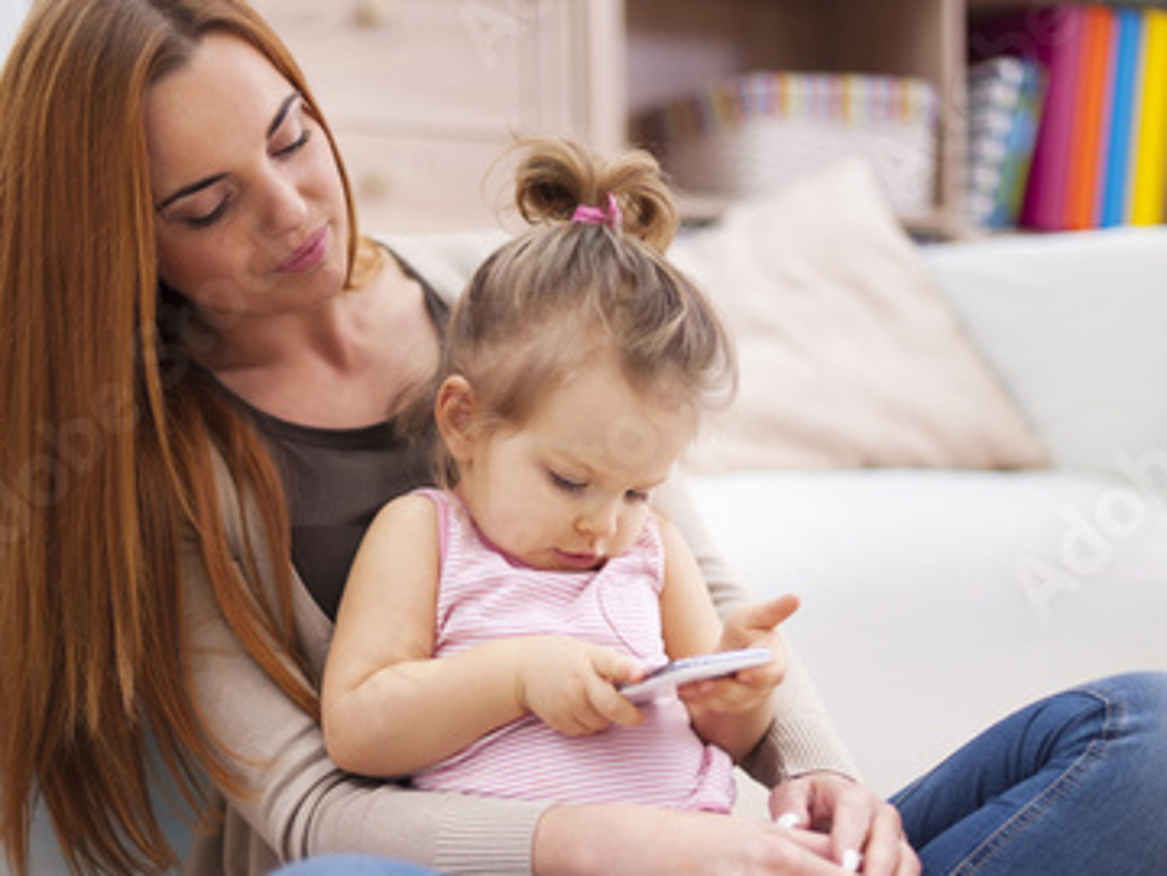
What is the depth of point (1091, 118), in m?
2.299
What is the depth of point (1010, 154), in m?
2.273
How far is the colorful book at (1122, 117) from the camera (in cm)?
230.1
